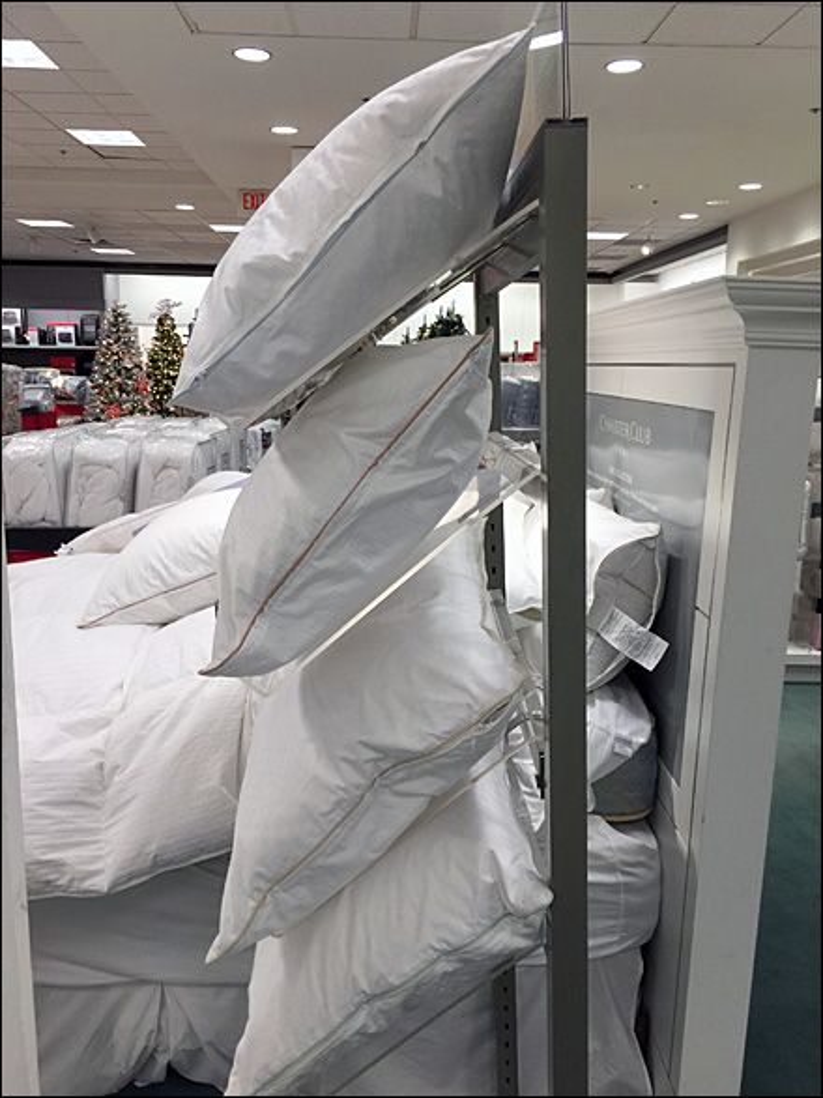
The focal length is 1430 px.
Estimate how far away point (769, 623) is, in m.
1.429
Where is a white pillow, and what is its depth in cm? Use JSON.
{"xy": [367, 743], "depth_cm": 168.2}
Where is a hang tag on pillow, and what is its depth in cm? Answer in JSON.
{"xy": [633, 638], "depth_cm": 208.2}
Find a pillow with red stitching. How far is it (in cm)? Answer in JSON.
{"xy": [348, 498], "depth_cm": 160.2}
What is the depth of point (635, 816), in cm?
209.9
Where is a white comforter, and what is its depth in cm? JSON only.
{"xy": [118, 737], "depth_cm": 230.9}
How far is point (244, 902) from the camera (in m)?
1.701
